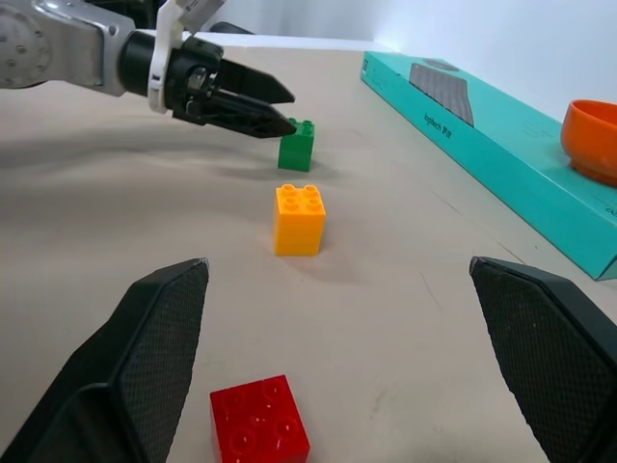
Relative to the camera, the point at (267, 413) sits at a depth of 0.137 m.
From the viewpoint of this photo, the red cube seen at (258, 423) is 0.133 m away.
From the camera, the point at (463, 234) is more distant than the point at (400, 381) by 0.118 m.
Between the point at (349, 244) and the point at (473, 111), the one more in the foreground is the point at (349, 244).
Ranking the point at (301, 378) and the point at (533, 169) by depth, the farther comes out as the point at (533, 169).
